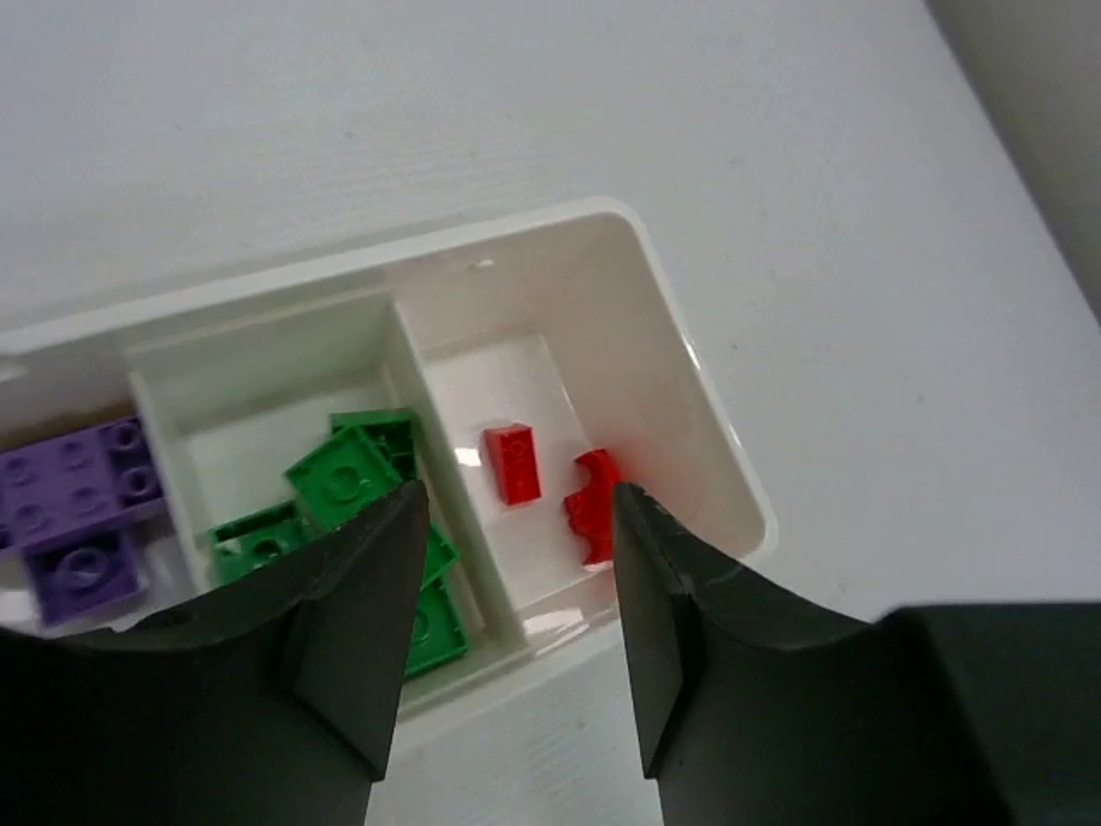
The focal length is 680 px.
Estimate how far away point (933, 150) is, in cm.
45.2
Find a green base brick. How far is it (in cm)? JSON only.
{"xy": [437, 644], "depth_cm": 24.2}
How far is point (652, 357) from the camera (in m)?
0.255
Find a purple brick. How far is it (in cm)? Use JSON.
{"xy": [86, 575], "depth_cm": 22.9}
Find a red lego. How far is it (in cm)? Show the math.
Position in the image: (510, 446)
Opposite edges: (507, 427), (521, 503)
Size in the image = sqrt((521 - 507)^2 + (503 - 427)^2) = 77 px
True size ≈ 3.4 cm
Distance = focal length * true size / size in the image = 680 * 3.4 / 77 = 30.0 cm
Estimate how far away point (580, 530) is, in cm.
29.7
